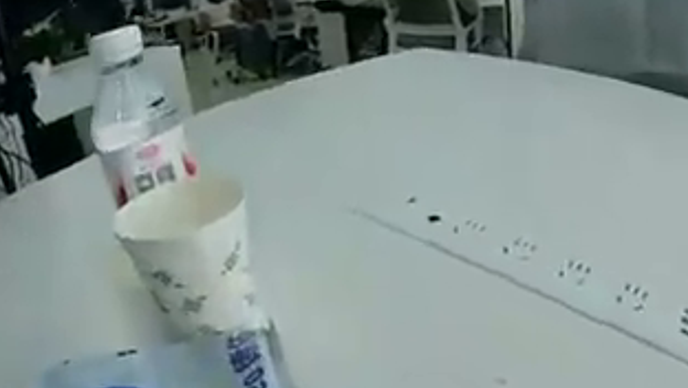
If this picture were rotated 90 degrees counterclockwise, which of the paper cup or the white power strip would be further left?
Answer:
the paper cup
Which piece, left or right, would the paper cup land in if the picture were sliced top to bottom at a point between the paper cup and the white power strip?
Answer:
left
Where, left or right, would the white power strip be in a top-bottom flipped copy of the picture?
Answer:
right
Compared with the left side of the image, does the right side show more or less of the paper cup?
Answer:
less
